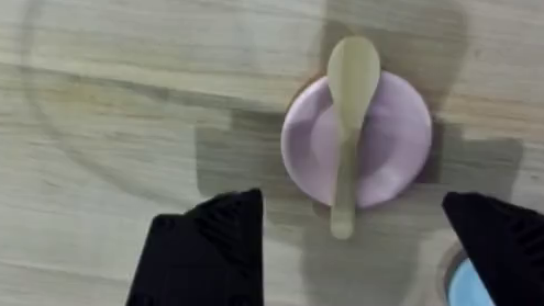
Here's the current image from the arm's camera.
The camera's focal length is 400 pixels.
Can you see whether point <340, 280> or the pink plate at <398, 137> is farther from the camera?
point <340, 280>
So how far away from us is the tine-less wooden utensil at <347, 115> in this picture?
20.4 cm
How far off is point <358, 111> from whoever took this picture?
20.2 cm
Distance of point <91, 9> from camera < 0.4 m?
yes
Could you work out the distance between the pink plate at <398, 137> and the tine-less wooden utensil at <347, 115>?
3.3 cm
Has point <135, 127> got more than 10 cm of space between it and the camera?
yes
